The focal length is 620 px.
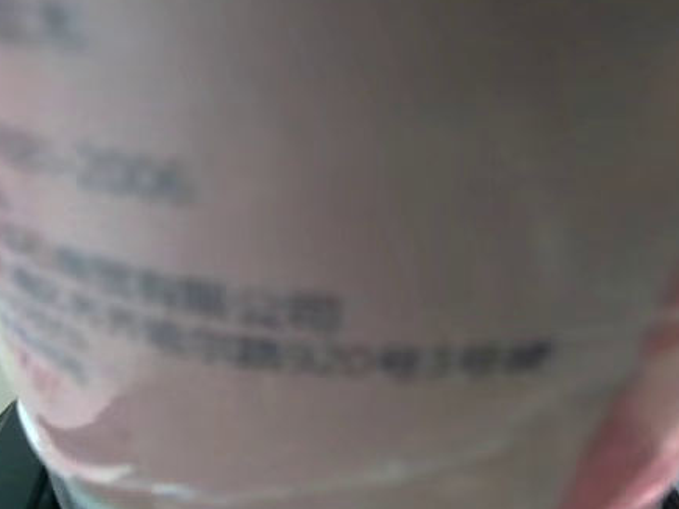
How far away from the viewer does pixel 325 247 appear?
0.05 meters

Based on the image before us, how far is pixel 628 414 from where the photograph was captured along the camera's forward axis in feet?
0.19

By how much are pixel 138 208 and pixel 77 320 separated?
0.55 inches

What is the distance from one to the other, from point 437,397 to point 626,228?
0.02 metres

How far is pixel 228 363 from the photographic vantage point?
50mm

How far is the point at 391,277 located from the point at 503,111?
14mm

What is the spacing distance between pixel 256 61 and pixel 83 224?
0.02 meters

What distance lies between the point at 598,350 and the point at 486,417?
11mm

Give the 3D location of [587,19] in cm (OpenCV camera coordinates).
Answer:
(1.6, -1.6, 4.3)

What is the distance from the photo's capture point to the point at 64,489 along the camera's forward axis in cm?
5.9

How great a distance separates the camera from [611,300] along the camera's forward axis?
5.2 centimetres

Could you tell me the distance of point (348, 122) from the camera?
0.04 meters

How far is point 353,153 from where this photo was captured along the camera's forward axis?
4.3cm

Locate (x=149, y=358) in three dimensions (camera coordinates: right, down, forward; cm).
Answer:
(-1.7, 0.9, 5.2)

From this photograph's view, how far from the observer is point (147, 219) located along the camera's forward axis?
46mm

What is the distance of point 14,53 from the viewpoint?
4.3cm

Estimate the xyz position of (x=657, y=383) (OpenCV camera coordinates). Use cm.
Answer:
(3.0, 1.2, 6.0)
